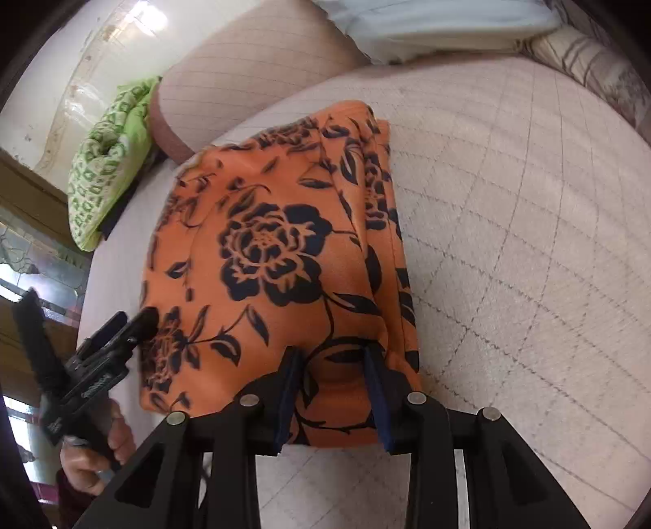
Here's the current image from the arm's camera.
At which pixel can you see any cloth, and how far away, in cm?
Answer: (276, 252), 13.2 centimetres
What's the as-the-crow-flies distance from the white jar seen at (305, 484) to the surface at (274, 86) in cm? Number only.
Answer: White jar not visible.
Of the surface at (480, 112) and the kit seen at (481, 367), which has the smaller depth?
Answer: No kit in this image.
